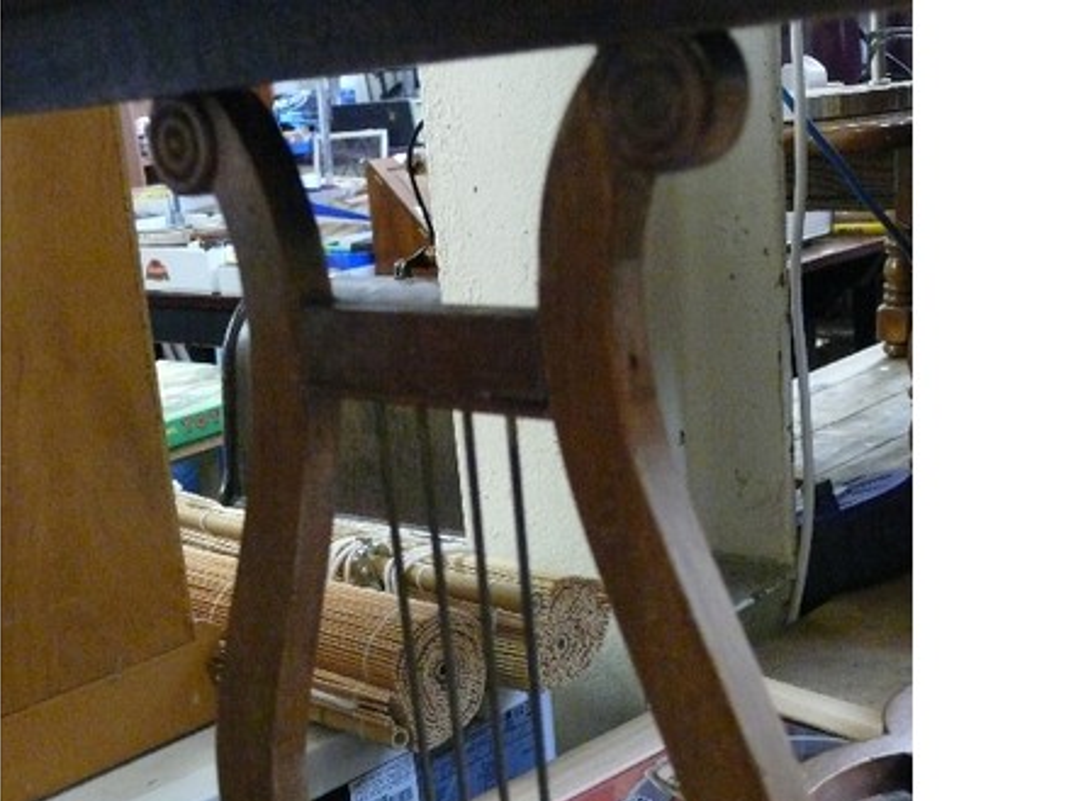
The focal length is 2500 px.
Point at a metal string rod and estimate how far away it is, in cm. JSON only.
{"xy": [534, 692], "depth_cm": 124.6}
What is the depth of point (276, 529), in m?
1.284
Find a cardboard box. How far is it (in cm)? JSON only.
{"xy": [402, 777], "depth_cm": 183.5}
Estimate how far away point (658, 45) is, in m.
1.086
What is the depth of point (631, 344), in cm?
114.1
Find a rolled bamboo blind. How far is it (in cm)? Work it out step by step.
Position in the image: (368, 656)
Edges: (186, 566), (478, 707)
Span in the image = √((478 - 186)² + (707 - 566)²) = 324 px
Actual span ≈ 22.6 cm
Distance = focal length × actual span / span in the image = 2500 × 22.6 / 324 = 174.4 cm
